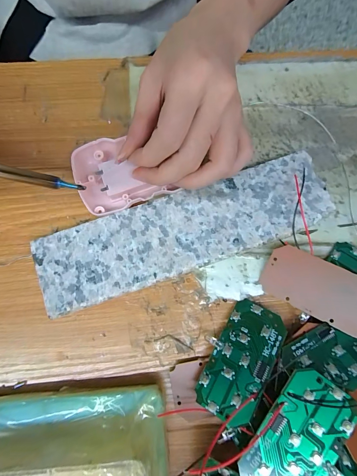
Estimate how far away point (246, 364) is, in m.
0.171
